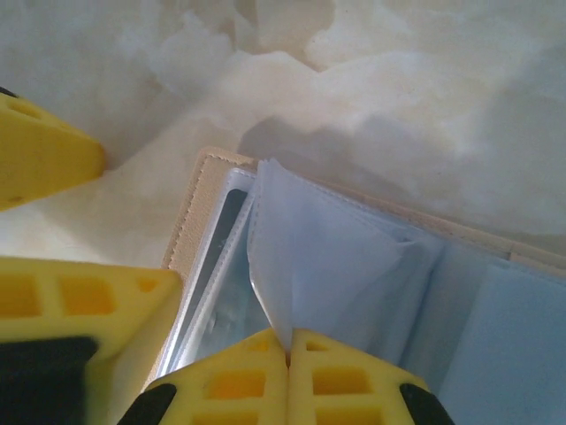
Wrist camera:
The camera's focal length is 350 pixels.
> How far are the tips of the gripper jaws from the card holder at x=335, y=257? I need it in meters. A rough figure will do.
0.03 m
